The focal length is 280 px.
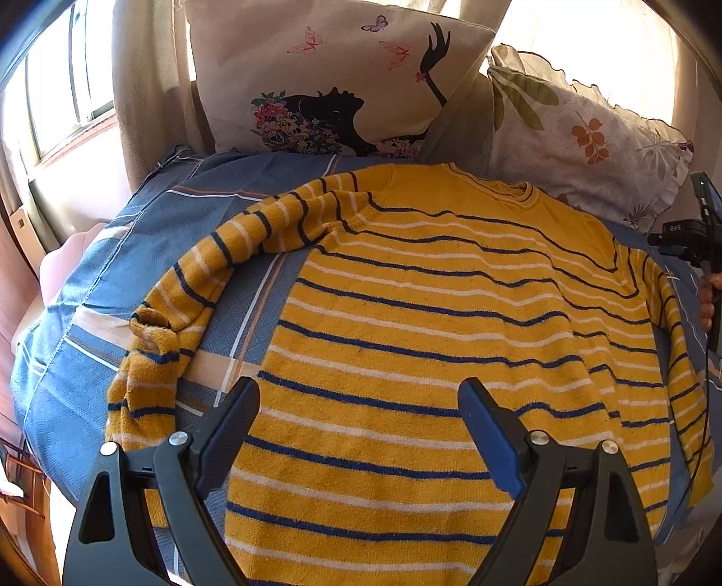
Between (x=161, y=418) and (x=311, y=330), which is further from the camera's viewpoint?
(x=311, y=330)

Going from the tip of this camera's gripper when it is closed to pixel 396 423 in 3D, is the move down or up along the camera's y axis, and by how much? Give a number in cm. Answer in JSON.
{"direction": "down", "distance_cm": 3.4}

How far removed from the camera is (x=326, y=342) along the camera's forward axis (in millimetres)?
181

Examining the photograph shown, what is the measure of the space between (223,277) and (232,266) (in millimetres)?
16

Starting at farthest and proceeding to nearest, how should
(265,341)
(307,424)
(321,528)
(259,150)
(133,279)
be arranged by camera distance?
(259,150)
(133,279)
(265,341)
(307,424)
(321,528)

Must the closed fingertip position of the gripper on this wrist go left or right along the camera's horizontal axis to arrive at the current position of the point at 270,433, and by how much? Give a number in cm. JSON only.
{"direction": "left", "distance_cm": 5.0}

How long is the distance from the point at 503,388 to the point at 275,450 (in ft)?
0.470

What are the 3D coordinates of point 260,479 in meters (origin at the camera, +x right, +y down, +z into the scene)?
(-0.053, 0.095, 0.119)

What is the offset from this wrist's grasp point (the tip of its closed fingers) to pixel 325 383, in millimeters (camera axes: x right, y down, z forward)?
(-20, 15, 32)

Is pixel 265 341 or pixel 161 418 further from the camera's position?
pixel 265 341

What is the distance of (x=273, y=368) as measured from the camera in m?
0.164

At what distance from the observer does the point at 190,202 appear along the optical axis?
0.284m

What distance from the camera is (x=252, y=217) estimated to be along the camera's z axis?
0.681 ft

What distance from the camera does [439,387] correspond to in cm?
16.0

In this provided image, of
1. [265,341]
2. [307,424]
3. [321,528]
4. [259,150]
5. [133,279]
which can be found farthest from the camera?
[259,150]

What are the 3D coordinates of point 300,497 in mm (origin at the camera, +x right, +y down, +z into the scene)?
(-31, 102, 116)

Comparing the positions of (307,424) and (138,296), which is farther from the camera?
(138,296)

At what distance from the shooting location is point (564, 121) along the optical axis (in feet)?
0.836

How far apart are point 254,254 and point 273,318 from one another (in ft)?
0.246

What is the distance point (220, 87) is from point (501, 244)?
0.394 meters

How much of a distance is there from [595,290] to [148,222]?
20.68 inches

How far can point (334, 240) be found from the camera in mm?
242

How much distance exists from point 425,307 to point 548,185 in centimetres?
36.5

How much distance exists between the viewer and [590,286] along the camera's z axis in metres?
0.224

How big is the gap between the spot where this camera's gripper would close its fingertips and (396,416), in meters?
0.043

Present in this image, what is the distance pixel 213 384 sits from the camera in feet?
0.523

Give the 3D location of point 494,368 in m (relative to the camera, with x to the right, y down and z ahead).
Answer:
(0.090, 0.044, 0.167)
